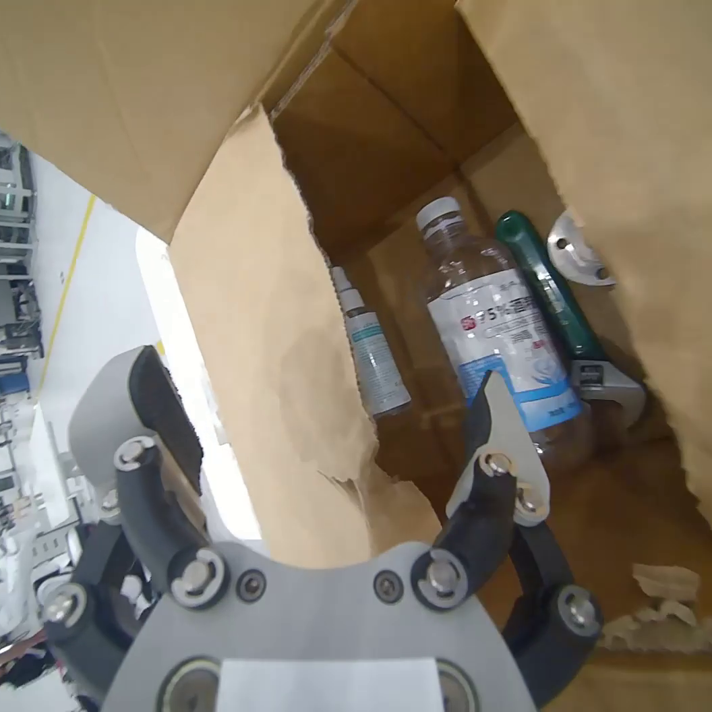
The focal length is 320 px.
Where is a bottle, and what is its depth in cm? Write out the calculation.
Pixel: (486, 317)
Opposite edges: (431, 202), (557, 470)
Apparent size = sqrt((557 - 431)**2 + (470 - 202)**2) = 296 px
Actual size ~ 18.7 cm
Depth = focal length * actual size / apparent size = 320 * 18.7 / 296 = 20.2 cm
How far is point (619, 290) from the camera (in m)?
0.100
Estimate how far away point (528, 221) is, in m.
0.212
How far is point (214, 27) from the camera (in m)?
0.122
